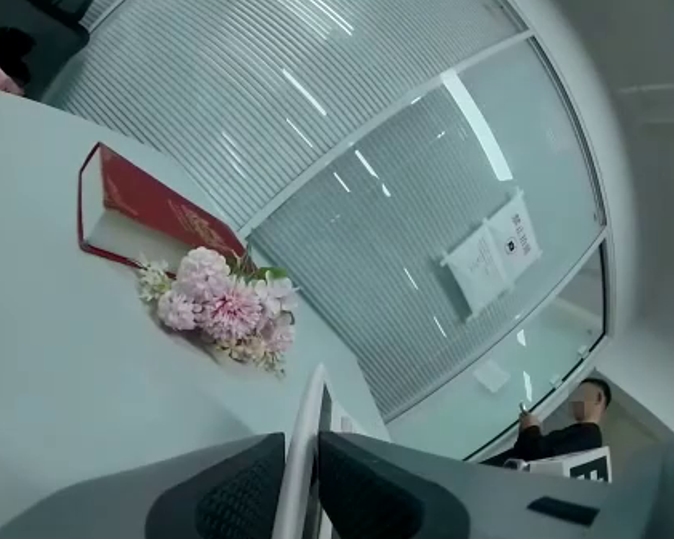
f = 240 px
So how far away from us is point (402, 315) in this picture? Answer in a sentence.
From the lens, point (402, 315) is about 99.6 cm away.
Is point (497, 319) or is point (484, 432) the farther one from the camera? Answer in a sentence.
Of point (497, 319) and point (484, 432), the one farther from the camera is point (484, 432).
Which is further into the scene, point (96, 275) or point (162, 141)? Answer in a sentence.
Of point (96, 275) and point (162, 141), the more remote from the camera is point (162, 141).
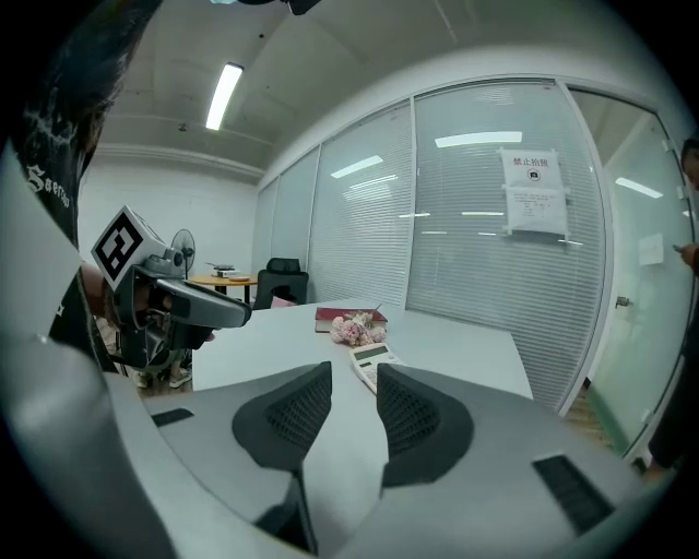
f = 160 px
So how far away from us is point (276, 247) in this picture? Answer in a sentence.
From the lens, point (276, 247) is about 231.9 cm away.
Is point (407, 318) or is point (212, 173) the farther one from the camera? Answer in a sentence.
Of point (407, 318) and point (212, 173), the one farther from the camera is point (212, 173).
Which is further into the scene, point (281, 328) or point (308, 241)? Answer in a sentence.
Of point (281, 328) and point (308, 241), the more remote from the camera is point (308, 241).
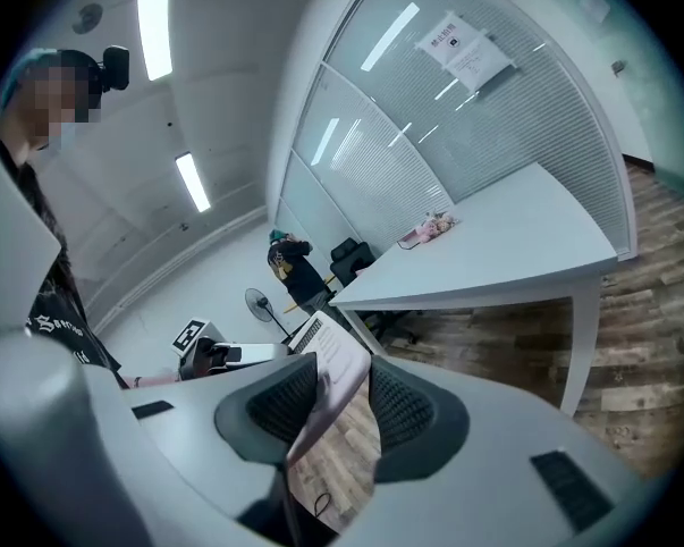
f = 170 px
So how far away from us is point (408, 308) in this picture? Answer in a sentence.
From the lens, point (408, 308) is about 51.4 cm away.
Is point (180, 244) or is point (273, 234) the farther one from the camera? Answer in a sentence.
Of point (180, 244) and point (273, 234), the one farther from the camera is point (180, 244).
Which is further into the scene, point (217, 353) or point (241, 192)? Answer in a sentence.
Of point (217, 353) and point (241, 192), the more remote from the camera is point (241, 192).
